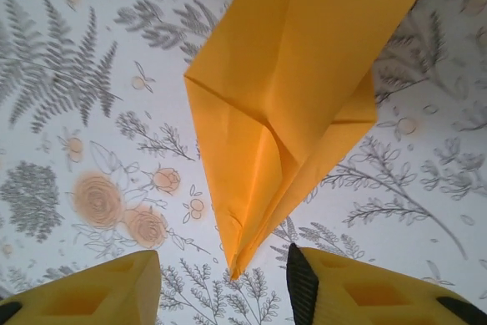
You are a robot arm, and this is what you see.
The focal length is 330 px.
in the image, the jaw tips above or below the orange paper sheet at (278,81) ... below
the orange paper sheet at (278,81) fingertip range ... 0.109 m
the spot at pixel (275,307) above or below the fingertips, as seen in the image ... below
